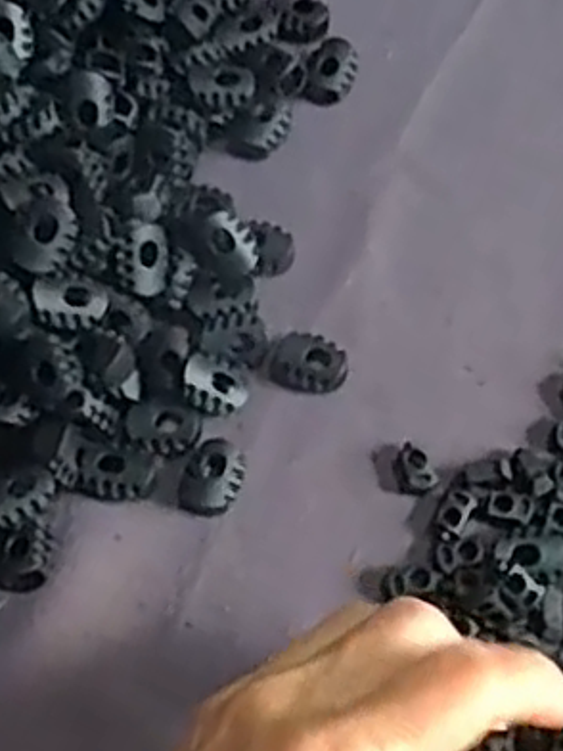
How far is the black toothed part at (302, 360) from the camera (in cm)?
36.5
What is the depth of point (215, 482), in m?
0.348
